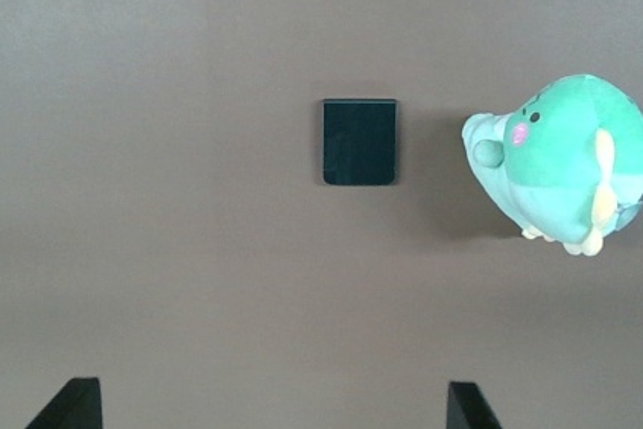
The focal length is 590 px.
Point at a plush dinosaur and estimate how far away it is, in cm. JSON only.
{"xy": [566, 163], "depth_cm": 41.0}
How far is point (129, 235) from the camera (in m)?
0.613
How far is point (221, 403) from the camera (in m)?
0.643
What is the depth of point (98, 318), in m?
0.630
